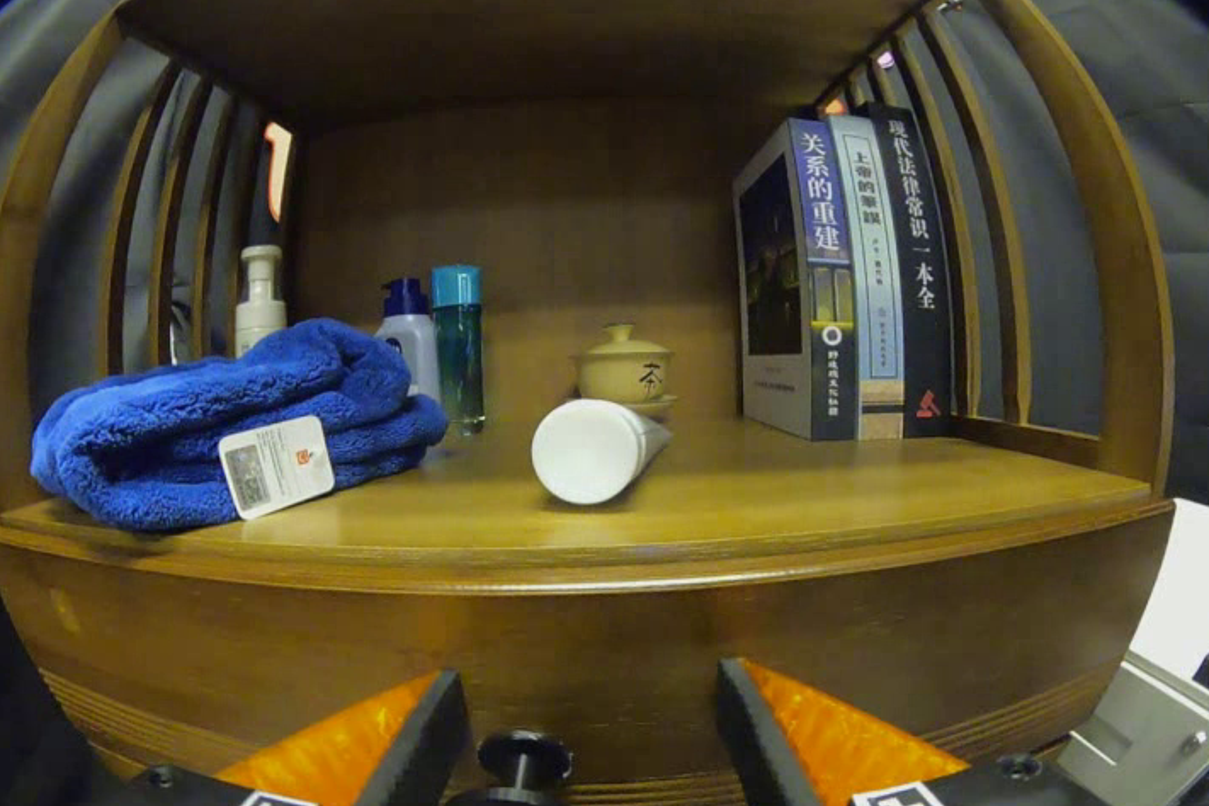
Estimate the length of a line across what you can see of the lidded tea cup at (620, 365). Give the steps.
Actual span ≈ 7.6 cm
Opposite edges: (580, 353), (669, 380)
Span in the image = √((669 - 580)² + (380 - 353)²) = 93 px
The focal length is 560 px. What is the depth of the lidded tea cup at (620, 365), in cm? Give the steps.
Depth = focal length · actual span / span in the image = 560 · 7.6 / 93 = 45.8 cm
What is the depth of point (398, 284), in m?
0.439
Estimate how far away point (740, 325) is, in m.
0.528
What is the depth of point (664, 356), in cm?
43.7
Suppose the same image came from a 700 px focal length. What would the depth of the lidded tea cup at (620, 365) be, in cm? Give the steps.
Depth = focal length · actual span / span in the image = 700 · 7.6 / 93 = 57.2 cm
